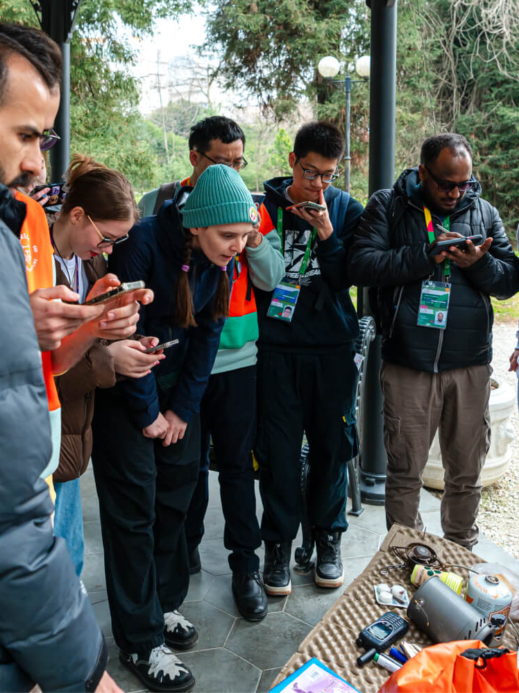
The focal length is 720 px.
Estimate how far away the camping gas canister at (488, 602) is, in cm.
195.9
